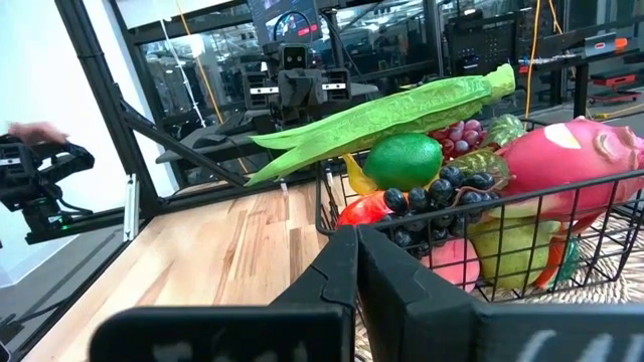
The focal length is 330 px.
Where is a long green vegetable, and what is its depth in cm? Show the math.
Position in the image: (421, 110)
Edge pixels: (290, 150), (513, 82)
Span in pixels = √((513 − 290)² + (150 − 82)²) = 233 px
Real span ≈ 25.4 cm
Depth = focal length × real span ÷ span in pixels = 330 × 25.4 ÷ 233 = 36.0 cm
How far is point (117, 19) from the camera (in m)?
3.162
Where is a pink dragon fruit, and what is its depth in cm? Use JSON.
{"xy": [582, 150], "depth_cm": 25.0}
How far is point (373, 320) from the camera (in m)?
0.081
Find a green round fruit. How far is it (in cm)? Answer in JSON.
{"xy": [404, 162], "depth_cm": 33.7}
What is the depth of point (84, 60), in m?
0.624
